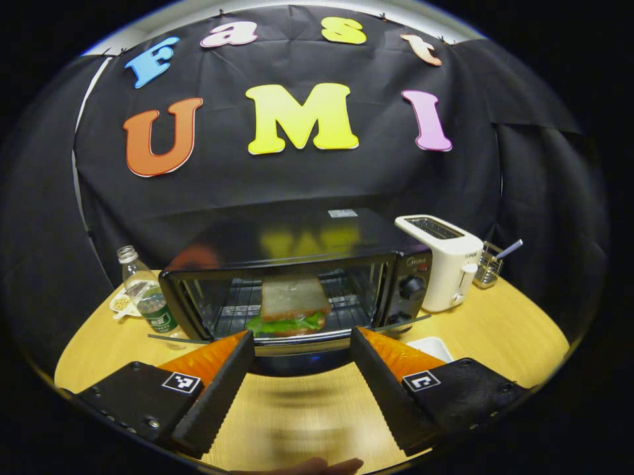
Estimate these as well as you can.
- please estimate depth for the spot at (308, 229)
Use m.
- 0.291 m
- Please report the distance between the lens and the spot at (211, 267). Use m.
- 0.193 m
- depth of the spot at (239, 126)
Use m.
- 0.494 m
